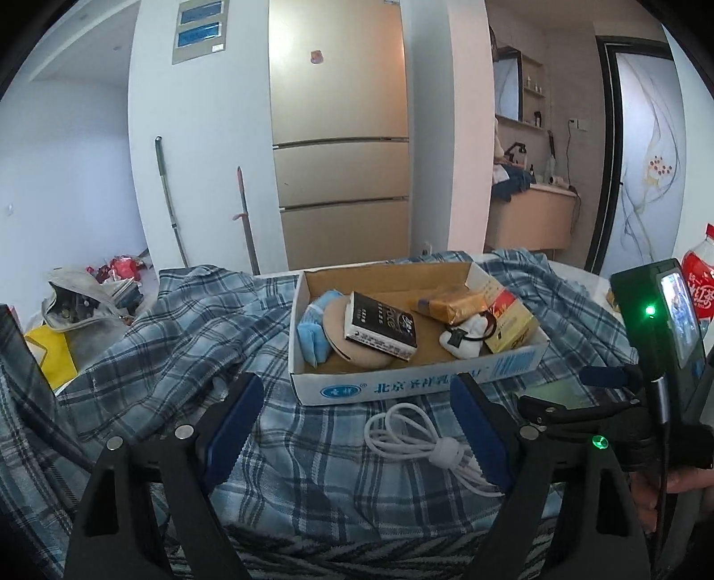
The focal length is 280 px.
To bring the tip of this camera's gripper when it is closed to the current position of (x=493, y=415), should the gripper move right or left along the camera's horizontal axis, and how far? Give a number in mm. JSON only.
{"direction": "right", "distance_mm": 44}

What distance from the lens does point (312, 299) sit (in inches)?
14.23

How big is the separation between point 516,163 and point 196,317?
2.025m

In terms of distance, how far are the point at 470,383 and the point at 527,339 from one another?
0.641 feet

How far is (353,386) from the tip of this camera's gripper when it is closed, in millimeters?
80

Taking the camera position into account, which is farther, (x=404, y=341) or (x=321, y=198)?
(x=321, y=198)

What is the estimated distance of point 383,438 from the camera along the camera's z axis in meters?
0.189

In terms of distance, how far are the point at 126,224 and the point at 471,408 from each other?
11.879 ft

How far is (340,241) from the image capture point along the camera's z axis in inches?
43.20

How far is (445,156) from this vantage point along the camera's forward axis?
1149mm

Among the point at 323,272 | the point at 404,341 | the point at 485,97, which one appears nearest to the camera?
the point at 404,341

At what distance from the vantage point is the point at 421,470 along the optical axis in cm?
16.4

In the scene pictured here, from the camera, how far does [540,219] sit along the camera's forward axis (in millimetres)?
1323

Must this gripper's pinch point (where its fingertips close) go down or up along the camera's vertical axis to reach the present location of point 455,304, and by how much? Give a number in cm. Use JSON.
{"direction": "up", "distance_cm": 3.1}

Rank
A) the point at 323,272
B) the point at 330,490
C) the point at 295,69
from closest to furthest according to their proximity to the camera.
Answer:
the point at 330,490 < the point at 323,272 < the point at 295,69

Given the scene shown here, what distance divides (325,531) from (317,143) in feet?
3.460

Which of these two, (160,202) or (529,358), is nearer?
(529,358)

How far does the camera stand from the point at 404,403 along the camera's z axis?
0.692 ft

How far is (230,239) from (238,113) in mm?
741

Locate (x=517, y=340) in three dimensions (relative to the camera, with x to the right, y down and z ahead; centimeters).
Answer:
(15.9, 3.9, 23.6)

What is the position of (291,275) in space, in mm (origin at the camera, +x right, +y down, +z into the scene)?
(-104, -41, 425)

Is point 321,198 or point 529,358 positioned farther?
point 321,198

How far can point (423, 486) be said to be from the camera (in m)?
0.153

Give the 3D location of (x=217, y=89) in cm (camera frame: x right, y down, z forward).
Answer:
(-75.0, -113.9, 100.5)

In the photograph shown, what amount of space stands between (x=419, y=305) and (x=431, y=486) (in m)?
0.201

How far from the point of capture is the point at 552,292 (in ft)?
1.037

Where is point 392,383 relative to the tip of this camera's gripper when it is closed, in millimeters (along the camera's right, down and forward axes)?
(28, 30, 77)
